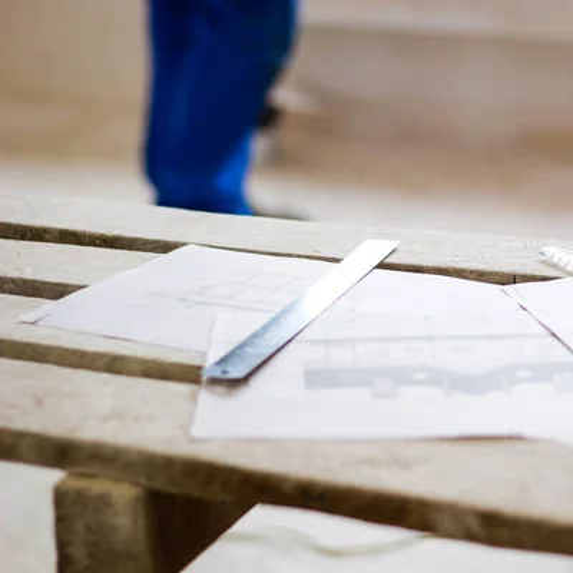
Operator: How far is the metal ruler seen at (298, 314) from where the picture was taken? Round it.
Robot: 89cm.
